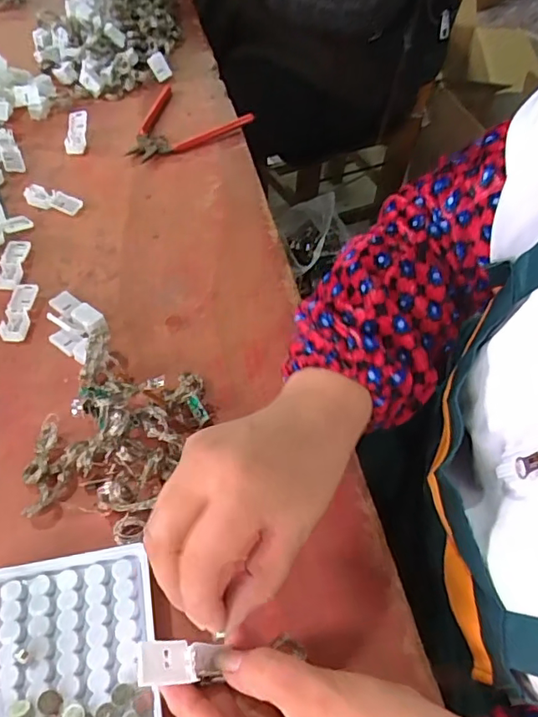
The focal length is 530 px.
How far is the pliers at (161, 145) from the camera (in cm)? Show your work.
Opposite edges: (159, 93), (249, 124)
Physical size parallel to the image plane ≈ 10.6 cm
Size in pixels = sqrt((249 - 159)^2 + (124 - 93)^2) = 95 px
Depth = focal length * physical size / size in pixels = 530 * 10.6 / 95 = 59.1 cm
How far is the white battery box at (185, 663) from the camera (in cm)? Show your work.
Opposite edges: (137, 664), (219, 662)
Physical size parallel to the image plane ≈ 4.0 cm
Size in pixels = sqrt((219 - 137)^2 + (664 - 662)^2) = 82 px
Depth = focal length * physical size / size in pixels = 530 * 4.0 / 82 = 25.9 cm
